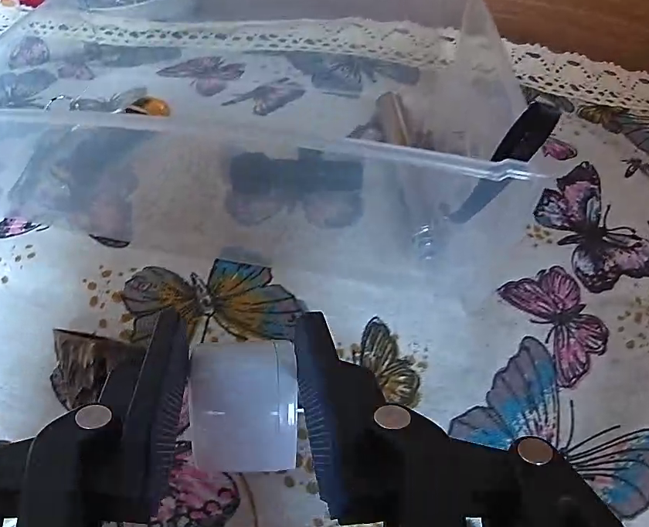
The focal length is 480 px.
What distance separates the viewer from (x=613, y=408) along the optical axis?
15.7cm

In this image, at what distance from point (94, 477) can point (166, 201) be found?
12.5 cm

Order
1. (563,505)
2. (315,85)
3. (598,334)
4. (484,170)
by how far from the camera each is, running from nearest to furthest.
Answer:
(563,505)
(484,170)
(598,334)
(315,85)

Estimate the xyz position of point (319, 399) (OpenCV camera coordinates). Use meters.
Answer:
(0.000, 0.026, 0.088)

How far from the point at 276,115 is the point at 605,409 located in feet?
0.742

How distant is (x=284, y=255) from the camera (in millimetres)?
189

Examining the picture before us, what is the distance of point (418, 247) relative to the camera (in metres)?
0.169

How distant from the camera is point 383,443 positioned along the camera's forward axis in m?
0.076

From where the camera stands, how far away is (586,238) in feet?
0.705

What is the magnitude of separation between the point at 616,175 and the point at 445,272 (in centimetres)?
14.9

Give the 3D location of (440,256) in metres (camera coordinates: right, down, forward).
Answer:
(0.043, -0.002, 0.171)

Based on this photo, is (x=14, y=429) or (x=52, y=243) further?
(x=52, y=243)

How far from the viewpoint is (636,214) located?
0.220m

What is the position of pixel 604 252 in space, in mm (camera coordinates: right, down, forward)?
(142, -2, 210)

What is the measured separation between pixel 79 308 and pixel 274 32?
232mm

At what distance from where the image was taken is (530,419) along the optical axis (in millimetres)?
160

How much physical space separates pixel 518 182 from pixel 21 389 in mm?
191

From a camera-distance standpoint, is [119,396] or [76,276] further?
[76,276]

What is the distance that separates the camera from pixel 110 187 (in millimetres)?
170

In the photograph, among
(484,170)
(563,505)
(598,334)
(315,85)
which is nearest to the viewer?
(563,505)

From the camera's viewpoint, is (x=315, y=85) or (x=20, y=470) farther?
(x=315, y=85)

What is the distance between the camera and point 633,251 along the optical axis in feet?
0.676

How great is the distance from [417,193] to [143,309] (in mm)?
114
